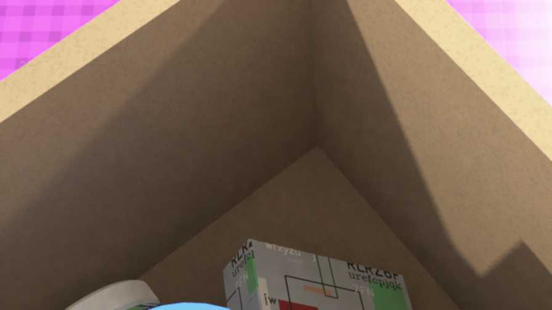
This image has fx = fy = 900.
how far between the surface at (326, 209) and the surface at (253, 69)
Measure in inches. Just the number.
5.5
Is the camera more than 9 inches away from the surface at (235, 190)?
yes
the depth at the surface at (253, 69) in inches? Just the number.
15.2
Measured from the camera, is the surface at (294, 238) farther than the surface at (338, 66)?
yes
